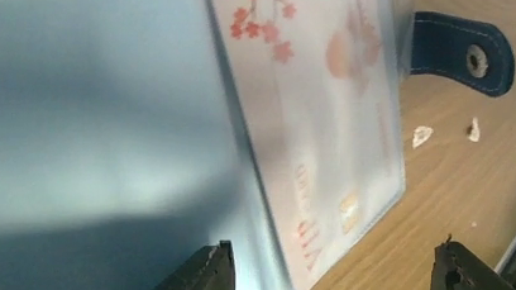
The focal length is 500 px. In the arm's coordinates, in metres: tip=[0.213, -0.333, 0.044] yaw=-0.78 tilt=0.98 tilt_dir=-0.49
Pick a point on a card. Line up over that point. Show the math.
Card: pixel (297, 13)
Going straight down, the gripper lands at: (242, 242)
Gap right in the picture ≈ 0.021 m
Gap up in the picture ≈ 0.049 m
Picture right, in the arm's axes = (cos(yaw), sin(yaw)) = (cos(-0.78), sin(-0.78)) = (0.711, -0.703)
Picture up, in the arm's axes = (-sin(yaw), cos(yaw)) = (0.703, 0.711)
Move = gap right · picture right + gap up · picture up = 0.021 · (0.711, -0.703) + 0.049 · (0.703, 0.711) = (0.049, 0.020) m
New position = tip + move = (0.213, -0.333) + (0.049, 0.020) = (0.262, -0.313) m
Distance to move = √(0.049² + 0.020²) = 0.053 m
Lined up already (within 0.02 m)? 0.053 ≥ 0.02, so no
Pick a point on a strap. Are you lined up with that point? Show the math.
Strap: pixel (466, 51)
Going straight down, the gripper lands at: (242, 242)
Gap right in the picture ≈ 0.074 m
Gap up in the picture ≈ 0.036 m
Picture right, in the arm's axes = (cos(yaw), sin(yaw)) = (cos(-0.78), sin(-0.78)) = (0.711, -0.703)
Picture up, in the arm's axes = (-sin(yaw), cos(yaw)) = (0.703, 0.711)
Move = gap right · picture right + gap up · picture up = 0.074 · (0.711, -0.703) + 0.036 · (0.703, 0.711) = (0.078, -0.026) m
New position = tip + move = (0.213, -0.333) + (0.078, -0.026) = (0.291, -0.359) m
Distance to move = √(0.078² + (-0.026)²) = 0.082 m
Lined up (within 0.02 m)? 0.082 ≥ 0.02, so no
